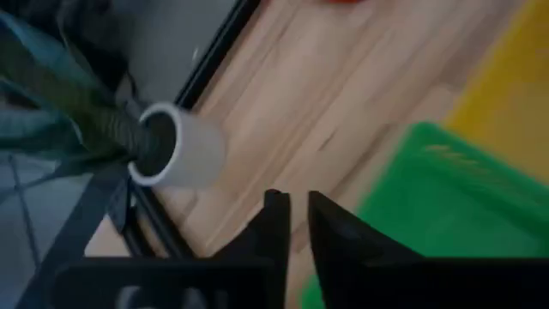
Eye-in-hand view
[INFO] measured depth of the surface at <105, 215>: 45 centimetres.
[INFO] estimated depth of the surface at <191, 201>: 37 centimetres.
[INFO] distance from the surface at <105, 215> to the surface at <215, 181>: 23 centimetres.
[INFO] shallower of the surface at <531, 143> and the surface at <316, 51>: The surface at <531, 143>.
